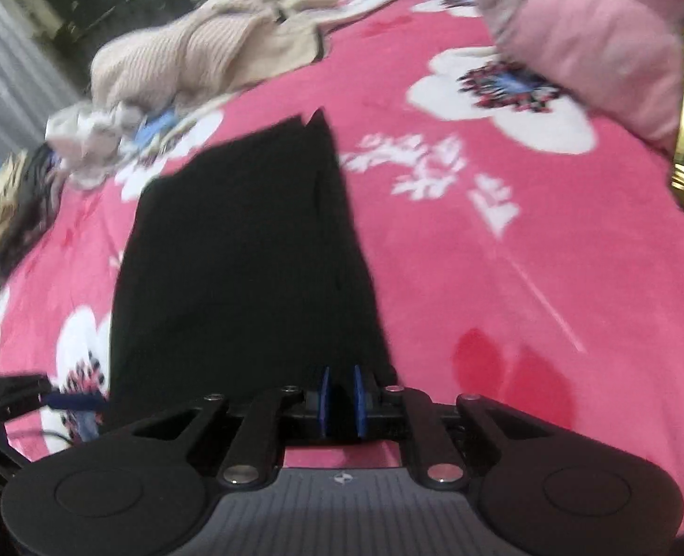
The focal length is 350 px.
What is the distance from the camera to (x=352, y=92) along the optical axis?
0.340 meters

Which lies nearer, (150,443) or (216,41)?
(150,443)

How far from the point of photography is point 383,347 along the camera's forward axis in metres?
0.176

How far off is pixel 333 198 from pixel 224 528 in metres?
0.216

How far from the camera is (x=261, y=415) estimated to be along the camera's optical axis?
0.080 m

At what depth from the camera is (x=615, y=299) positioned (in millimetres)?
146

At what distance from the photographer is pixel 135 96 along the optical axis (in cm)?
43.9

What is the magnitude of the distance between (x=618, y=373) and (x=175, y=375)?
239 mm

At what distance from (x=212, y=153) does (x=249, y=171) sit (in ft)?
0.214

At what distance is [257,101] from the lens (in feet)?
1.346

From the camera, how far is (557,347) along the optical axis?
14.7 centimetres

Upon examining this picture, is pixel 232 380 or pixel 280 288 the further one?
pixel 280 288

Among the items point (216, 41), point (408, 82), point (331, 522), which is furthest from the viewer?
point (216, 41)

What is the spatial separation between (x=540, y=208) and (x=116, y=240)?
418 mm

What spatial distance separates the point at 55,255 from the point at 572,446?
0.637m

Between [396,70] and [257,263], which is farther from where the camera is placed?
[396,70]

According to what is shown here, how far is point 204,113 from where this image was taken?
17.82 inches

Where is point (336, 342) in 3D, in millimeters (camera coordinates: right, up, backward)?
(-3, -34, -181)

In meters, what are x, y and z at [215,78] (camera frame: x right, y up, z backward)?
(-0.189, 0.301, -0.439)

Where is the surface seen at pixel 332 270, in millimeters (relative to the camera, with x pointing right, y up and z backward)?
(-5, 4, -205)

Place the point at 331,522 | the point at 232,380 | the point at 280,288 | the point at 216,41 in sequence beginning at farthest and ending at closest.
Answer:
1. the point at 216,41
2. the point at 280,288
3. the point at 232,380
4. the point at 331,522

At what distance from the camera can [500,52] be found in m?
0.297

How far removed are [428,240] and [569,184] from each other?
111mm
